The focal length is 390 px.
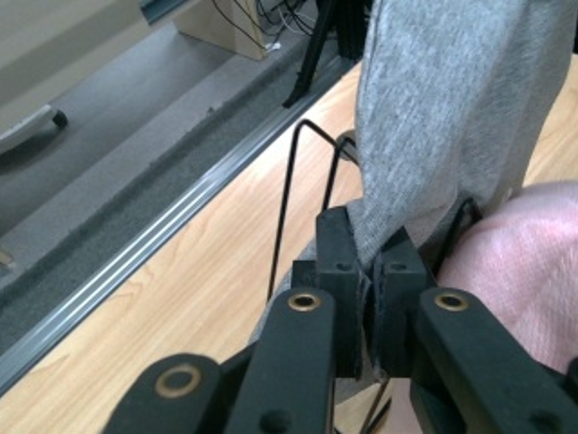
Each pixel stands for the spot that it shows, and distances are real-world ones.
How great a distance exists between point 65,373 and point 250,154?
1.007m

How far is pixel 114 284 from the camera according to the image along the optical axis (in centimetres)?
110.9

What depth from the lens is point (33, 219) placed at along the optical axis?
1.334 metres

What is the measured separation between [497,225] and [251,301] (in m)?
0.240

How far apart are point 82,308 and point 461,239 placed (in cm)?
115.1

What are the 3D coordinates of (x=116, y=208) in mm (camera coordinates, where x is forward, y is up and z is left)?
(1282, 26, 545)

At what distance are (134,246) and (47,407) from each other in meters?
0.883

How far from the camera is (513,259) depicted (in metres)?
0.129

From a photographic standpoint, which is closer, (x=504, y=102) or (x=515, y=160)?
(x=504, y=102)

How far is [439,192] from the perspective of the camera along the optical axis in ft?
0.334

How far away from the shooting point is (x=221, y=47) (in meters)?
1.708

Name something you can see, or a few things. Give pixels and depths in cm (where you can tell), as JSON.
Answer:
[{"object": "pink knit hat", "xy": [564, 263], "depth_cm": 11.6}, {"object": "wire stand", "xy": [288, 181]}, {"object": "grey beanie", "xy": [456, 109], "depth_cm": 8.6}]

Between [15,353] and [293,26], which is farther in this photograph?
[293,26]

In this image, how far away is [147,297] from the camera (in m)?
0.369

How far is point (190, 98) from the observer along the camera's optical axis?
60.56 inches

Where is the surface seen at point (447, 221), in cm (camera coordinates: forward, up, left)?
(14.5, -0.2, -6.0)

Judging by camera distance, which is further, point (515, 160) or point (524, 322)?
point (515, 160)

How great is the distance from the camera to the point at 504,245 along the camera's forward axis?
0.132 metres
